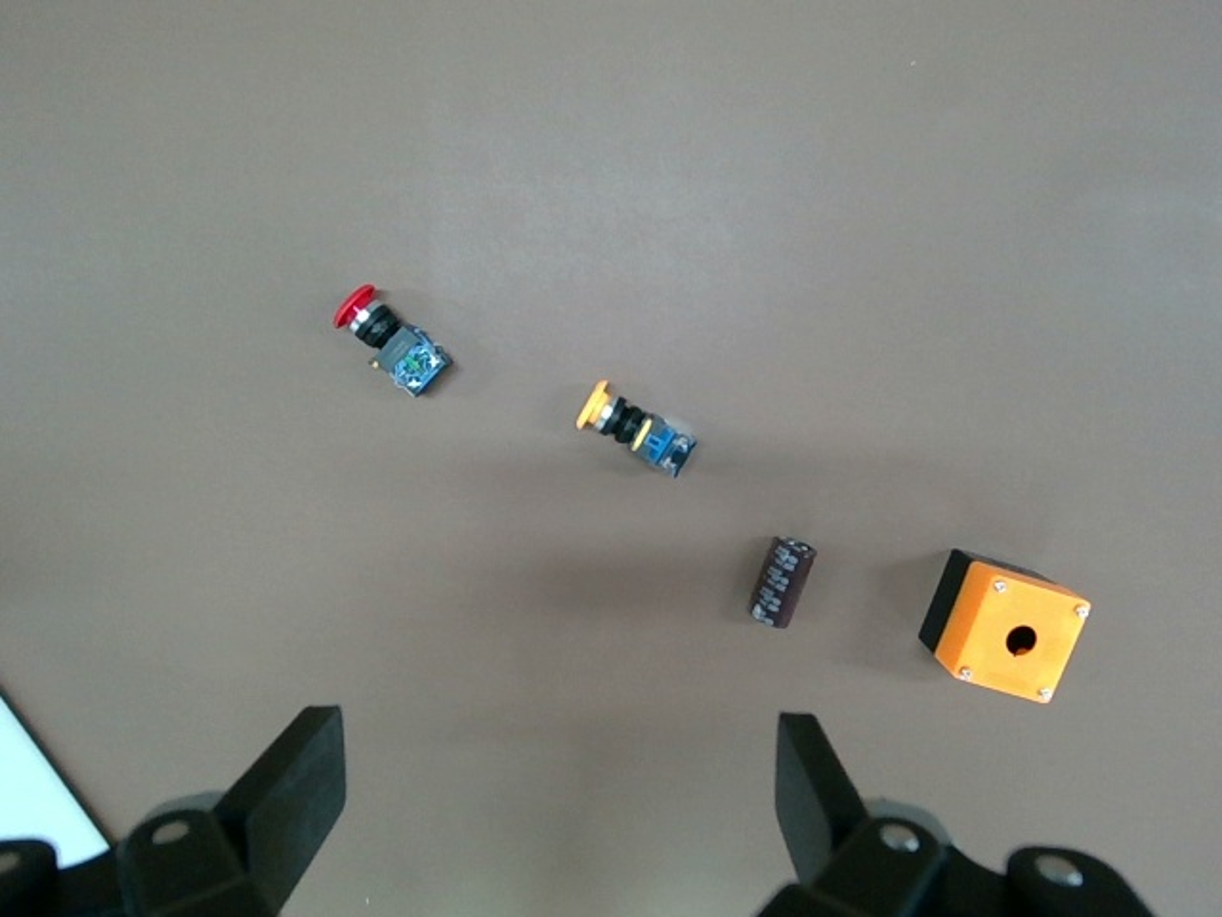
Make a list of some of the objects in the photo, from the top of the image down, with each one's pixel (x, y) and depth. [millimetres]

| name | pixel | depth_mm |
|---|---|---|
| black cylindrical capacitor | [785, 570] | 527 |
| yellow push button switch | [990, 623] | 494 |

